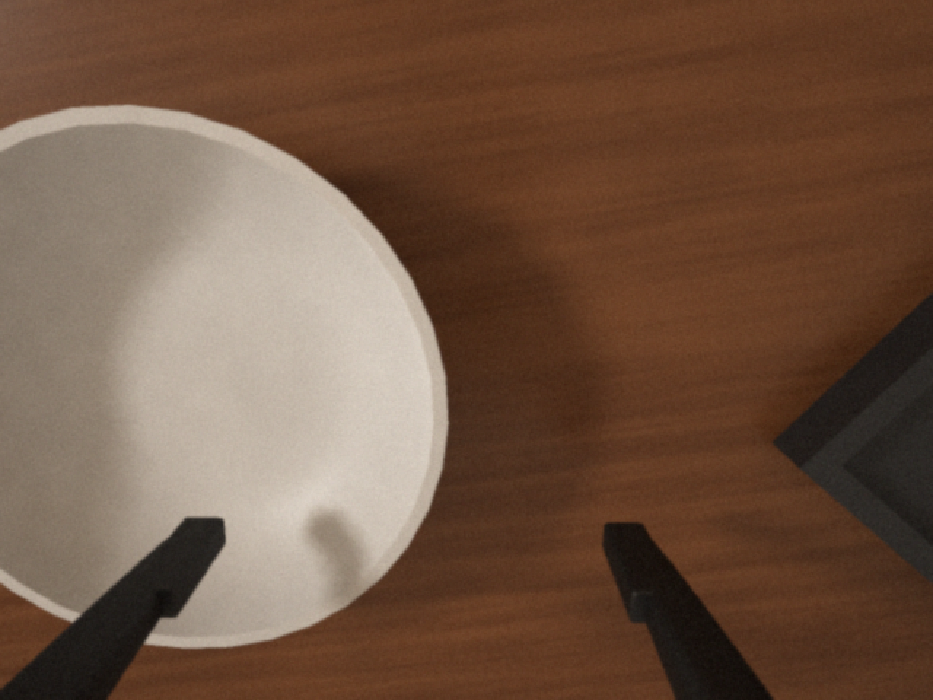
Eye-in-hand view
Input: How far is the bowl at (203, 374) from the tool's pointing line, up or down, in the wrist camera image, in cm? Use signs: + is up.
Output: +2.9
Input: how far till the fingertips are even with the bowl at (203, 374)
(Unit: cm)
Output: 2.5
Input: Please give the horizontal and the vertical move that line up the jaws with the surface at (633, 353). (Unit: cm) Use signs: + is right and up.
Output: (+5.3, +3.4)
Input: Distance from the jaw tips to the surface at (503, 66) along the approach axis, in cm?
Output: 2.6
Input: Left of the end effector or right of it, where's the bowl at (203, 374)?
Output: left
